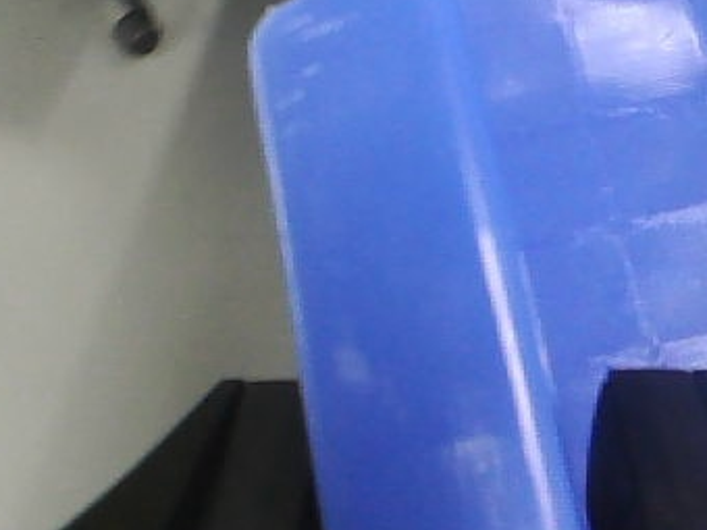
1. Looking at this photo, is the spot at pixel (369, 225) or the spot at pixel (165, 319) farther from where the picture was taken? Tell me briefly.
My answer is the spot at pixel (165, 319).
2. checking depth order, the spot at pixel (154, 335) or the spot at pixel (427, 258) nearer the camera? Tell me briefly.
It's the spot at pixel (427, 258).
3. What distance separates the spot at pixel (533, 36) from the camera? Tell me briefly.
About 27.3 cm from the camera.
4. What distance separates the spot at pixel (662, 55) from the camera? Tell me briefly.
Close to 26.0 cm.
5. Let me know the depth of the spot at pixel (5, 198). Tell me briefly.
141.3 cm or so.
6. For the log: distance between the spot at pixel (5, 198) and the spot at pixel (369, 225)? Tell me briefly.
It comes to 139.3 cm.
